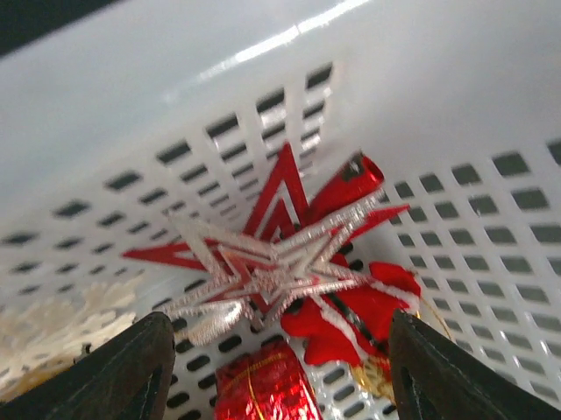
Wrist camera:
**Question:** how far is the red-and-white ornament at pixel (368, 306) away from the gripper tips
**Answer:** 0.063 metres, roughly.

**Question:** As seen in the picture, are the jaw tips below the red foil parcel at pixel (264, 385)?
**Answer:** No.

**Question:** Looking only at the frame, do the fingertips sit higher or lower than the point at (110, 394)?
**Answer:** The fingertips are higher in the frame.

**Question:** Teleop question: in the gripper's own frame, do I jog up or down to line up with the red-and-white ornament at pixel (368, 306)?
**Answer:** It's down in the gripper's frame.

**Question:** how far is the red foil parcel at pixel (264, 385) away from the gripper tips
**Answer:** 0.057 metres, roughly.

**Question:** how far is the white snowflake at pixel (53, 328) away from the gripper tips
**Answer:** 0.081 metres, roughly.

